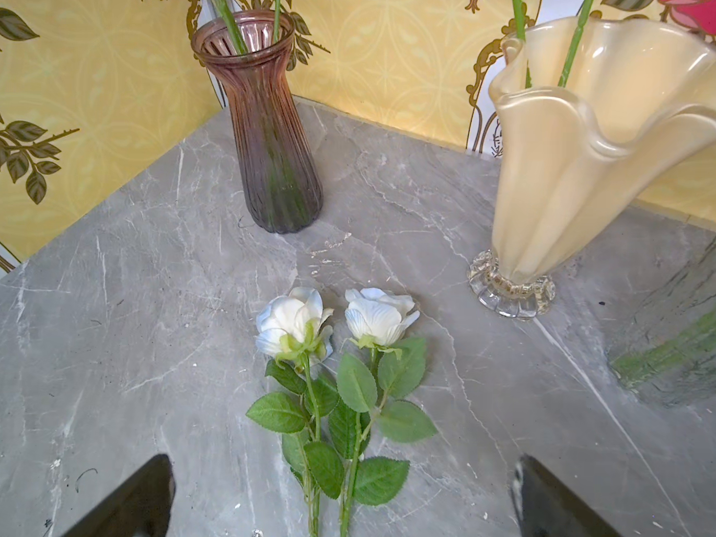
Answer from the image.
Please compare the green leaf at column 383, row 474 and the purple-brown vase and say which is nearer to the camera.
Looks like the green leaf.

I'm wondering whether the green leaf at column 383, row 474 is less wide than 2.5 centimetres.
no

Can I get the width of the bloom at column 379, row 317? Roughly is fine.
That'd be about 7 centimetres.

how far away is the stem at column 574, row 45 from the camera in this shot
Roughly is fine.
Its depth is about 26 centimetres.

